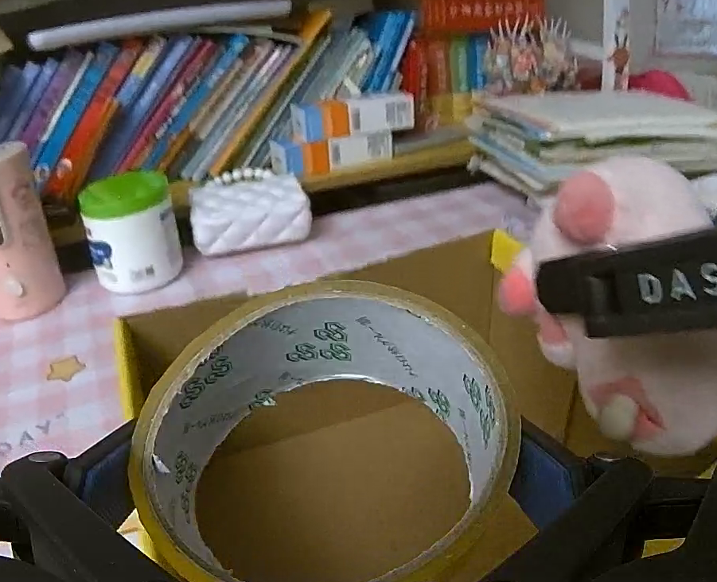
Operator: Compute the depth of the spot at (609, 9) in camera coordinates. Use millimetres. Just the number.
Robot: 731
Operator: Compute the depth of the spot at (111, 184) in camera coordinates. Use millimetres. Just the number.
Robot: 548
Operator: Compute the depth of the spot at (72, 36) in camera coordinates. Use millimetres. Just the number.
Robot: 543
